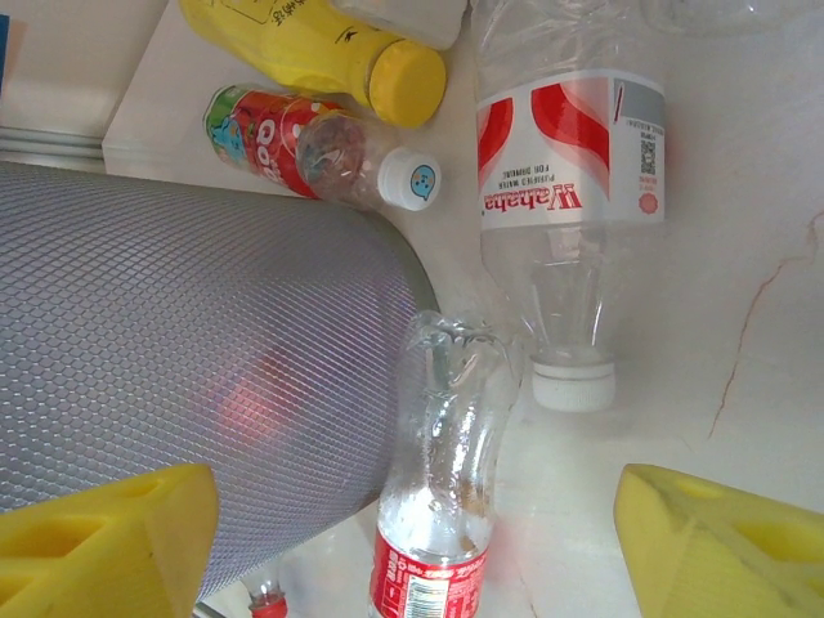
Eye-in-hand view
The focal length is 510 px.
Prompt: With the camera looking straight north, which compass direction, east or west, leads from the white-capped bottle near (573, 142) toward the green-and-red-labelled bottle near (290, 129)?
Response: west

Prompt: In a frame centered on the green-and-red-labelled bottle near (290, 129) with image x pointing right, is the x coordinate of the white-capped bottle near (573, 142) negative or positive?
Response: positive

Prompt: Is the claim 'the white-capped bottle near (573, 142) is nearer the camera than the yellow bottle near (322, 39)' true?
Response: yes

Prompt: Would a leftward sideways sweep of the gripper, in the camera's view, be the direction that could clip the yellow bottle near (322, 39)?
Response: yes

